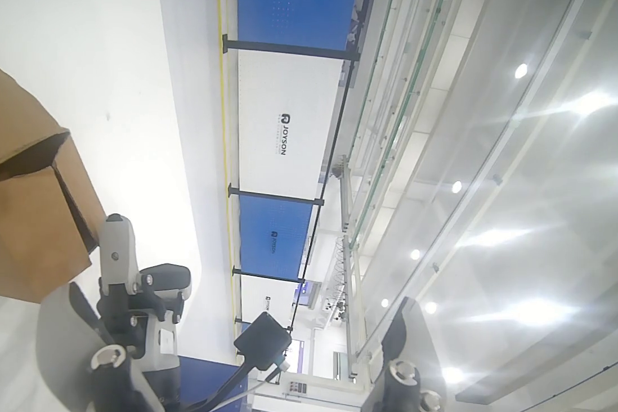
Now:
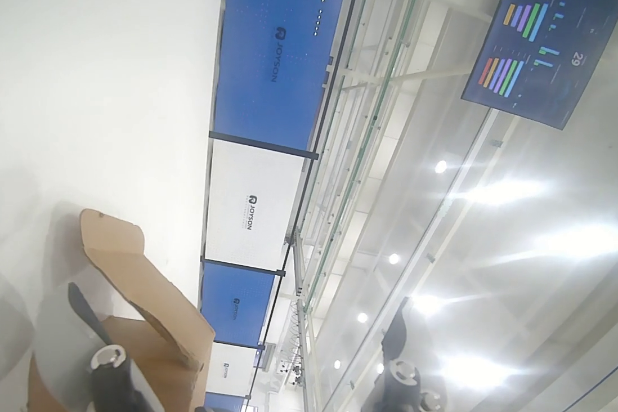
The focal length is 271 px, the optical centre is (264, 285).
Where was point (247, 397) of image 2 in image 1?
[289, 329]
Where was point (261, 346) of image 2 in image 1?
[301, 280]
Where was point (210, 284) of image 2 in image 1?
[247, 218]
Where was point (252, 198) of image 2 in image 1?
[285, 117]
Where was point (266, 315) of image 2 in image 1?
[305, 248]
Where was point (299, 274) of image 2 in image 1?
[345, 208]
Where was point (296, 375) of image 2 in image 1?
[339, 310]
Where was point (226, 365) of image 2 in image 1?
[268, 298]
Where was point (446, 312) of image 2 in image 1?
[513, 244]
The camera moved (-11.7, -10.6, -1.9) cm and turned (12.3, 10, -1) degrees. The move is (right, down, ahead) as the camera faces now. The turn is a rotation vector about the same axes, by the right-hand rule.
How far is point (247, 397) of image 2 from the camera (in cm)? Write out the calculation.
Same point in image 1: (289, 329)
Lens distortion: small
Without the rotation = (289, 329) rotated by (-12.3, -10, 1) degrees = (240, 392)
Parallax in x = 240 - 247 = -7 px, too small to triangulate
Depth by eye ≈ 498.5 cm
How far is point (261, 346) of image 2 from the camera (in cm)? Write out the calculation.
Same point in image 1: (301, 280)
Lens distortion: small
Without the rotation = (301, 280) rotated by (-12.3, -10, 1) degrees = (253, 339)
Parallax in x = 253 - 261 = -8 px, too small to triangulate
Depth by eye ≈ 427.1 cm
